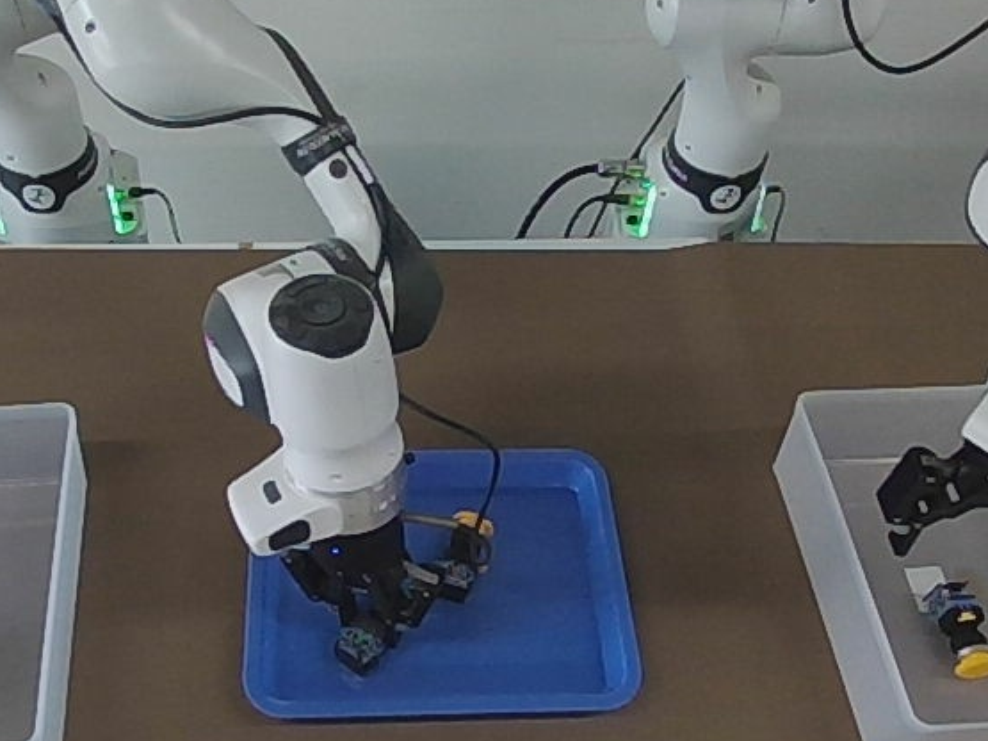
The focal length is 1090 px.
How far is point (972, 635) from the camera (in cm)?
95.3
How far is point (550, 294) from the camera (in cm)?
121.0
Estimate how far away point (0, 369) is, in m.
1.13
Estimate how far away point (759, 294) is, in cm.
120.5
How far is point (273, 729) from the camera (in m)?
0.91
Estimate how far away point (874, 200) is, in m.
2.05
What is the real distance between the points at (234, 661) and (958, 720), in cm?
61.6
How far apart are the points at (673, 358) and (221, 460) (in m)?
0.49
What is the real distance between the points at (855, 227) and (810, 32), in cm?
108.0
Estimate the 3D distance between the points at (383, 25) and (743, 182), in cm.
69.1
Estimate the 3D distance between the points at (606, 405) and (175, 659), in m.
0.50
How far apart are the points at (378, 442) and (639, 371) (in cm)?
49.0
